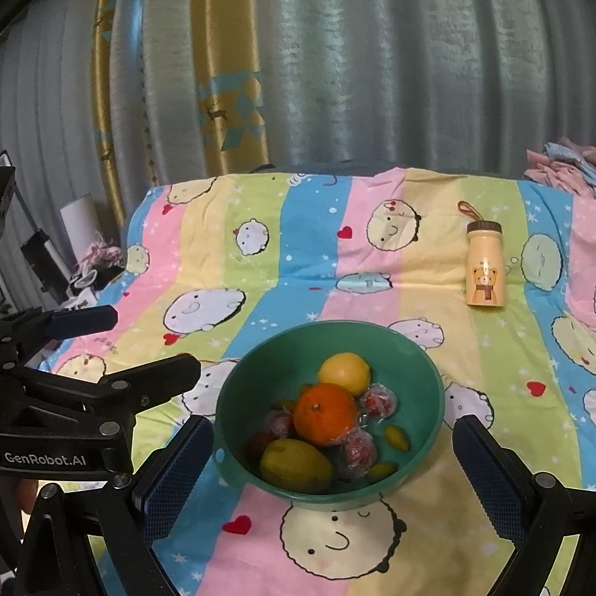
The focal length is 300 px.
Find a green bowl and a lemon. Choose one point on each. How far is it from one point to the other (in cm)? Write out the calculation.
Green bowl: pixel (415, 369), depth ≈ 29.7 cm
Lemon: pixel (344, 372), depth ≈ 31.9 cm
Offset across the image ≈ 7.1 cm
Depth offset = 31.9 - 29.7 = 2.2 cm
Total distance = √(offset across the image² + depth offset²) = √(7.1² + 2.2²) = 7.4 cm
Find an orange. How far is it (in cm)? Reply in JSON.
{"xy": [325, 413], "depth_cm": 27.0}
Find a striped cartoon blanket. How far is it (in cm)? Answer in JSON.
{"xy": [386, 558], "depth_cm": 19.6}
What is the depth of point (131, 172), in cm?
80.9
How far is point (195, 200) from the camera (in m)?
0.578
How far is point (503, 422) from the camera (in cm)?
29.1
